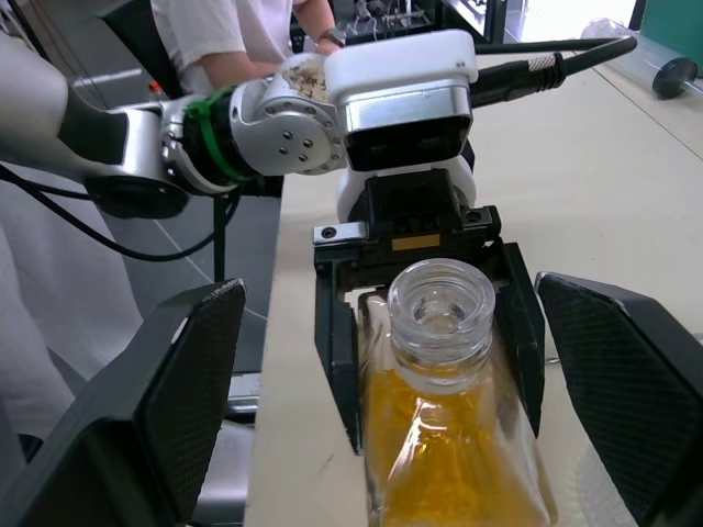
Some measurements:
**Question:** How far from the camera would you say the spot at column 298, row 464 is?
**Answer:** 0.238 m

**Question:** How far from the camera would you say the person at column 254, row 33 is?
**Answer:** 0.894 m

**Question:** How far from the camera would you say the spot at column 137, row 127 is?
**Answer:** 0.281 m

